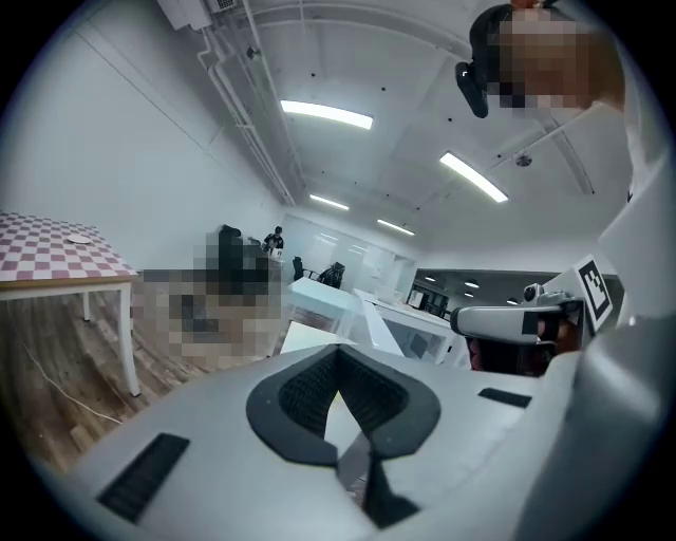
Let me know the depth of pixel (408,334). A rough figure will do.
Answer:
Depth: 0.6 metres.
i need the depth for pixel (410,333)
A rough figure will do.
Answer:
Maybe 0.6 metres.
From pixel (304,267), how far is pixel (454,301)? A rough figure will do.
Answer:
Estimated: 5.4 metres.
